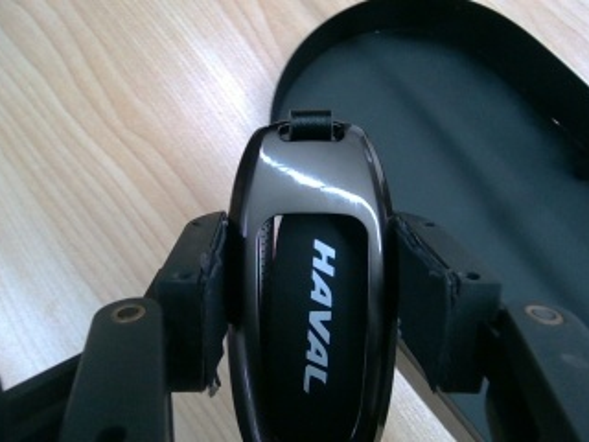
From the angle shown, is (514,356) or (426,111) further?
(426,111)

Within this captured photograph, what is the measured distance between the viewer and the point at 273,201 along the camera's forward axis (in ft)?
0.29

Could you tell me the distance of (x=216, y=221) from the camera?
0.09 meters

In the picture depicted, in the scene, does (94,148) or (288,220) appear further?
(94,148)

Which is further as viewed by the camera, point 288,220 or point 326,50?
point 326,50

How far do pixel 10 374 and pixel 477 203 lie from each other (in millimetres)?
268

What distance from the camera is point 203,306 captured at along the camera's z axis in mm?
71

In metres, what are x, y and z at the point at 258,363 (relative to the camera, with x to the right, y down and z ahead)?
(-0.008, 0.031, 0.086)

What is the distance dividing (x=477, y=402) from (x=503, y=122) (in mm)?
152

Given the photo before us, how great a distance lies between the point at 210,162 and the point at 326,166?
0.15 metres

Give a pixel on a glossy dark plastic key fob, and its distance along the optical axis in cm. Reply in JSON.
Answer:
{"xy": [310, 277], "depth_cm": 8.6}

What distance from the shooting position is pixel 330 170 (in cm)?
8.9

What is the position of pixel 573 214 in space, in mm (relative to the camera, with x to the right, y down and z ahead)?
(151, -4, 223)

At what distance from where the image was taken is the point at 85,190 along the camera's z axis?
224 mm

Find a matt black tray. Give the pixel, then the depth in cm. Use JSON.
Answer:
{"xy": [485, 118], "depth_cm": 23.4}

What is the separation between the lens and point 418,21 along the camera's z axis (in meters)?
0.24

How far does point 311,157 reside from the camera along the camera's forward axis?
0.09 metres

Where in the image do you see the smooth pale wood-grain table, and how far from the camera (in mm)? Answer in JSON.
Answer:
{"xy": [24, 139], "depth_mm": 229}

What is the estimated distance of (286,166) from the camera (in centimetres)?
8.9
